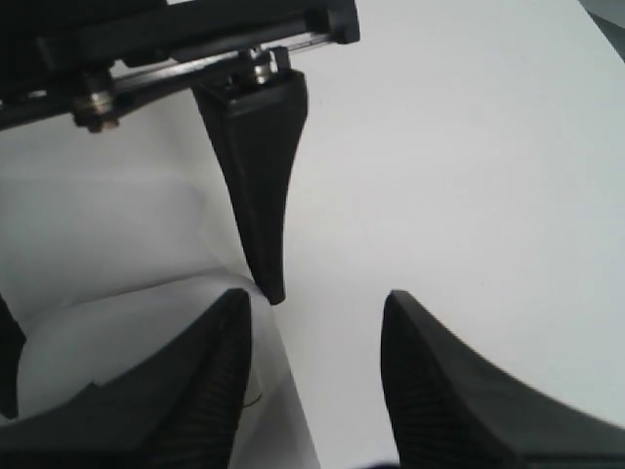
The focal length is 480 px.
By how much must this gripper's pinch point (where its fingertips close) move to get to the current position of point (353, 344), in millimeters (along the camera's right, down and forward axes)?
(14, 15, 60)

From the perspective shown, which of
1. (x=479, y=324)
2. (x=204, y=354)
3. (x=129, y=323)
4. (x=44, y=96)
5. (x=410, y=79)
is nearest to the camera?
(x=204, y=354)

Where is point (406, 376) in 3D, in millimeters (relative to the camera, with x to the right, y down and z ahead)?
(19, 32, 96)

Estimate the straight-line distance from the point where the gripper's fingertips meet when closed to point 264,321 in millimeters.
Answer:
35

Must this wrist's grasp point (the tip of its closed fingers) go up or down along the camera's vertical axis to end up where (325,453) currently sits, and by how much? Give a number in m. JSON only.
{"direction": "down", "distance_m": 0.045}

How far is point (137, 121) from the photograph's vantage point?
21.0 centimetres

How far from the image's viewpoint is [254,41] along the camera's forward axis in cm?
11.7

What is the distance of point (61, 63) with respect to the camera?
9.2 centimetres

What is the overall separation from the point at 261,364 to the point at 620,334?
159 mm

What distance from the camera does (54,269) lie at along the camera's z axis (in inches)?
6.78

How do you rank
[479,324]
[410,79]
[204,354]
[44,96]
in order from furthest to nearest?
1. [410,79]
2. [479,324]
3. [44,96]
4. [204,354]

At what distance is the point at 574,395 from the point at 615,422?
18mm

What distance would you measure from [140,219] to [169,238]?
0.014 meters

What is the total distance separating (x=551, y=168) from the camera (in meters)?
0.247

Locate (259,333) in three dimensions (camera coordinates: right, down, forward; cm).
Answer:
(-1.6, 3.7, 14.8)

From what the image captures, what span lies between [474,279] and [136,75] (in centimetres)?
15.7

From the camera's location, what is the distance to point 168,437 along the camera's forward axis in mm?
56

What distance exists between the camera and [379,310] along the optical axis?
18.9 centimetres

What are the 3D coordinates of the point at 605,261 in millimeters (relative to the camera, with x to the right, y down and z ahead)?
(136, 22, 224)

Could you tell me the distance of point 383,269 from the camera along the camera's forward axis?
0.199 m

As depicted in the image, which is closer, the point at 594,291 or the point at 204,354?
the point at 204,354

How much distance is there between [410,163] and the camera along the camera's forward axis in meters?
0.230

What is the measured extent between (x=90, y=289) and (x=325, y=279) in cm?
8.6

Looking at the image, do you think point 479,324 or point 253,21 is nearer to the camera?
point 253,21

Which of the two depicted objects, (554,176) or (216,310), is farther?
(554,176)

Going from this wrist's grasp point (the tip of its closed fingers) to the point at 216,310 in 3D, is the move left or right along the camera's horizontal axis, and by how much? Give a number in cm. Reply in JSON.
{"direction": "left", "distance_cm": 2.2}

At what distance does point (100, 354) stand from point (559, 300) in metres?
0.181
